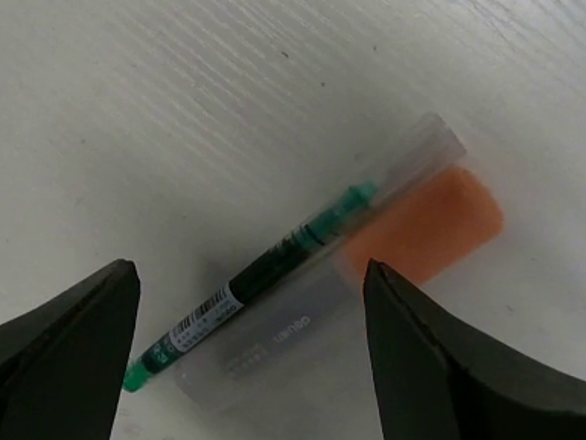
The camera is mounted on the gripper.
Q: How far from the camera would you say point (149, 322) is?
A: 209mm
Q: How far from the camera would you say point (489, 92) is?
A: 165mm
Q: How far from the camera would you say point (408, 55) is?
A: 166mm
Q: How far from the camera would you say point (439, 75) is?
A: 166mm
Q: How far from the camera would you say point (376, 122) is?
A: 173mm
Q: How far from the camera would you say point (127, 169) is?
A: 191mm
